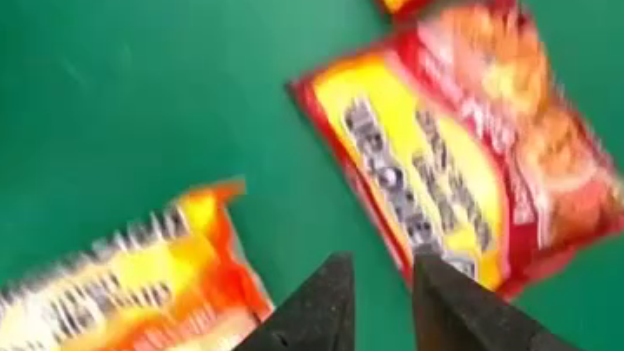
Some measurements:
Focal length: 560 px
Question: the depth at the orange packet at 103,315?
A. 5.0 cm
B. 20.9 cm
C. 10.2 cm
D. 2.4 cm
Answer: B.

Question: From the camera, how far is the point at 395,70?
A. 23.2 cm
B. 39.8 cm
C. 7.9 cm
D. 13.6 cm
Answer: A.

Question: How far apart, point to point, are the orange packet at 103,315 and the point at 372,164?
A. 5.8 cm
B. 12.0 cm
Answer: B.

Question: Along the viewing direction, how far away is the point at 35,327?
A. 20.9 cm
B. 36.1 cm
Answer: A.

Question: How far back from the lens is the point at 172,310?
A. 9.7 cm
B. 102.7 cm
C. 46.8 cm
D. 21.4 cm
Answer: D.

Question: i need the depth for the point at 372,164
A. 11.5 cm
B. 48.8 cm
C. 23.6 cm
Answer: C.

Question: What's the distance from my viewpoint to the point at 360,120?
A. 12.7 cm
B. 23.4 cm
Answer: B.

